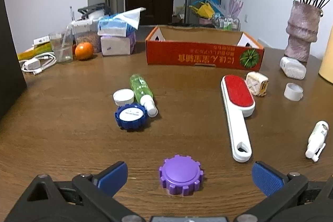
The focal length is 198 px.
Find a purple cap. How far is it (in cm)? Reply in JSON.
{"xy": [181, 175], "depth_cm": 21.9}
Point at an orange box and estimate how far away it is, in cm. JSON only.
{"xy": [204, 58], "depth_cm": 51.1}
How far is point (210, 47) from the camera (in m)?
0.492
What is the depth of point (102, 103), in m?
0.358
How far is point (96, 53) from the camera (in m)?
0.602
